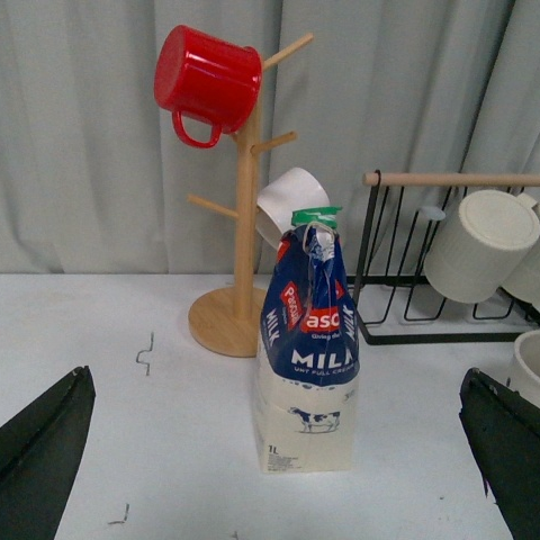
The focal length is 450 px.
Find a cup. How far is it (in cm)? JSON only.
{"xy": [207, 81], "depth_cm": 35.7}
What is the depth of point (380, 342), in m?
0.51
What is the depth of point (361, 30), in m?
0.45
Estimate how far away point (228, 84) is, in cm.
36.4
